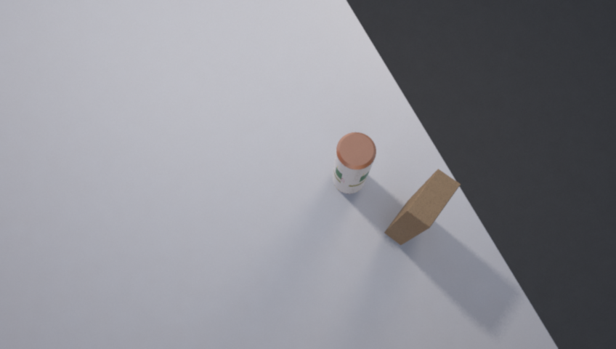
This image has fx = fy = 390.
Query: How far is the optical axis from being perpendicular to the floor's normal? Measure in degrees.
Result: 73 deg
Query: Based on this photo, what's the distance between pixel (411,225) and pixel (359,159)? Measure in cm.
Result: 10.5 cm
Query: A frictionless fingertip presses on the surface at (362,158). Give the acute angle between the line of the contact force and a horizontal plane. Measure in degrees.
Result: 90 deg
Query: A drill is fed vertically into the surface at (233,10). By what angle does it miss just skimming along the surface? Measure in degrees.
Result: 90 deg
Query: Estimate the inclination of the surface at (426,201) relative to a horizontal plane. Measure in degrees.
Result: 0 deg
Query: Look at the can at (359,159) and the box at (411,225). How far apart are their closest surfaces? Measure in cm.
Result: 7.0 cm
